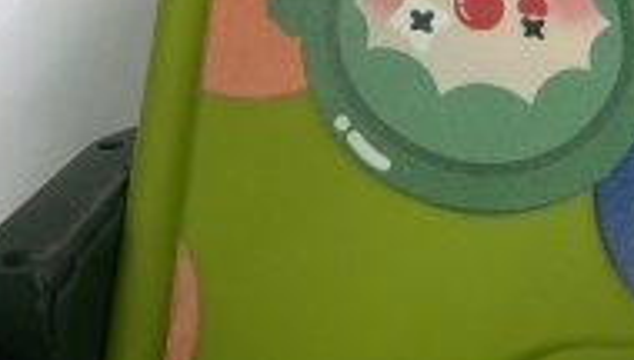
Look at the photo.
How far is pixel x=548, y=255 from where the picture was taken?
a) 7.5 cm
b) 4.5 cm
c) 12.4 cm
a)

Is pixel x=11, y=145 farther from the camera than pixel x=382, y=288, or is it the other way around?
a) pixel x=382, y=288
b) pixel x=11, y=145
b)

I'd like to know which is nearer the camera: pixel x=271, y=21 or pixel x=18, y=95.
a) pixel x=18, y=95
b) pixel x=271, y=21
b)

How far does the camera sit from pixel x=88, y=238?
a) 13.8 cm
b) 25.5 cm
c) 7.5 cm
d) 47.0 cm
c)

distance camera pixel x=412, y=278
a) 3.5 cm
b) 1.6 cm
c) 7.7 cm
c)

